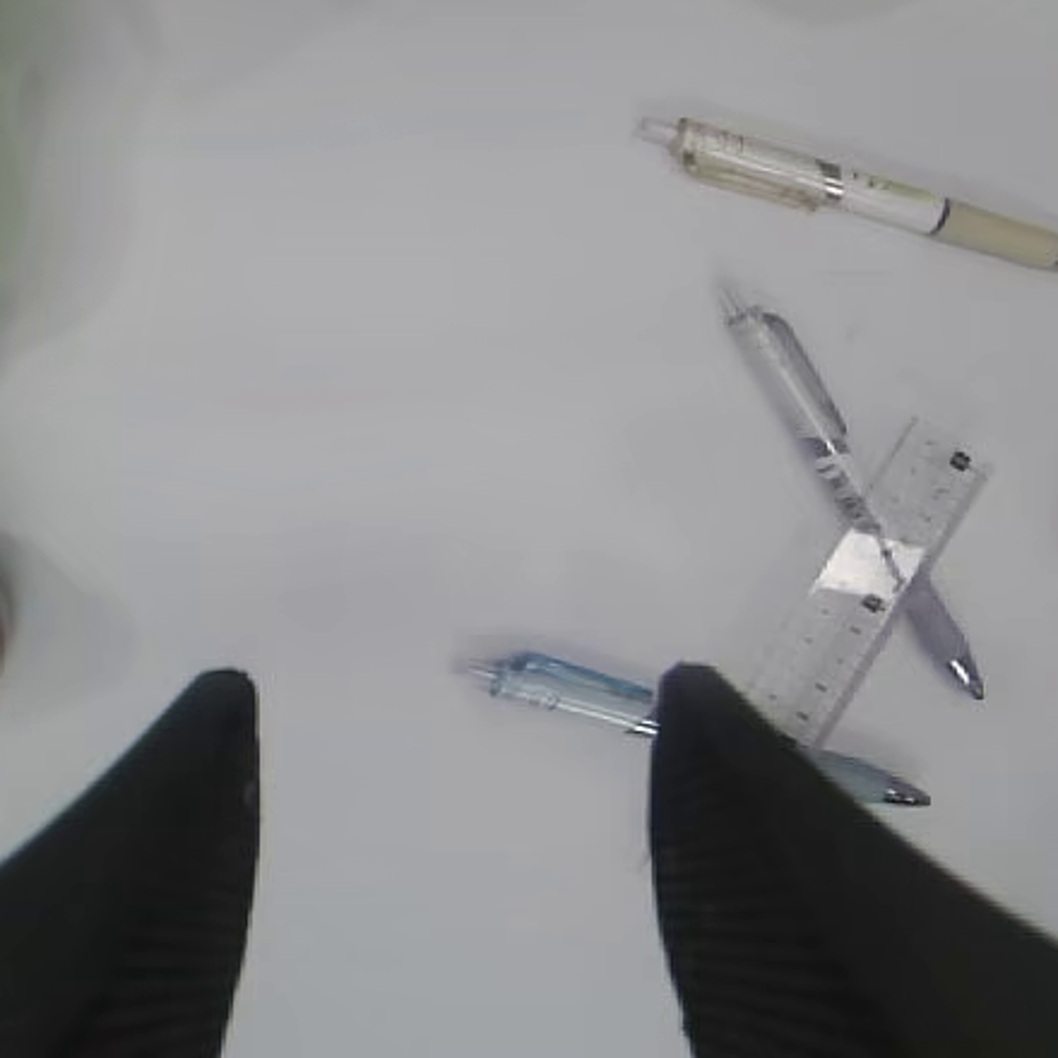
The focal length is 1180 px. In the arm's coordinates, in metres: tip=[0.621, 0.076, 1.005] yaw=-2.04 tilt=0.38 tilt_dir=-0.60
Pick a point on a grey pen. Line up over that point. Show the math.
Grey pen: pixel (763, 335)
Going straight down, the gripper lands at: (402, 555)
Error right in the image: about 0.107 m
Error up in the image: about 0.066 m
Image right, in the arm's axes = (cos(yaw), sin(yaw)) = (cos(-2.04), sin(-2.04)) = (-0.452, -0.892)
Image up, in the arm's axes = (-sin(yaw), cos(yaw)) = (0.892, -0.452)
Move = error right * image right + error up * image up = 0.107 * (-0.452, -0.892) + 0.066 * (0.892, -0.452) = (0.011, -0.125) m
Goal = tip + move = (0.621, 0.076) + (0.011, -0.125) = (0.632, -0.049) m
Distance to move = sqrt(0.011^2 + (-0.125)^2) = 0.125 m
Already lined up (within 0.02 m)? 0.125 >= 0.02, so no
